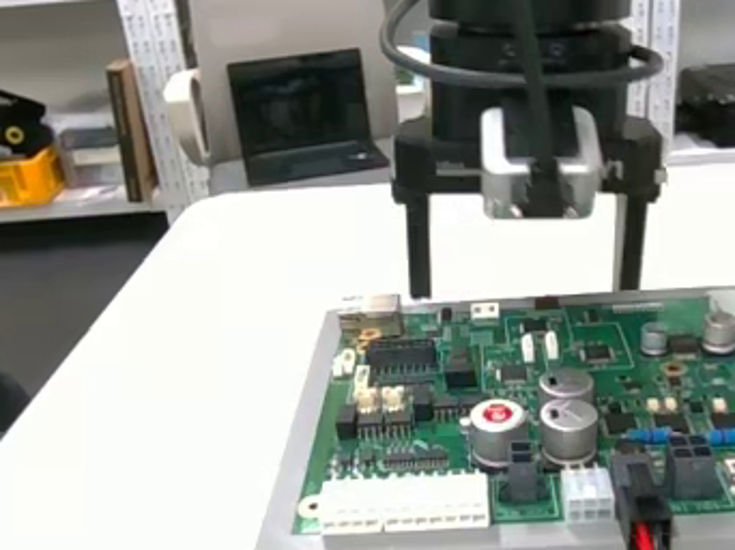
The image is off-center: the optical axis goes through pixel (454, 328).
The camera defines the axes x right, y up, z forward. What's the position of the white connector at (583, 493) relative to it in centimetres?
(3.9, -5.0, 25.0)
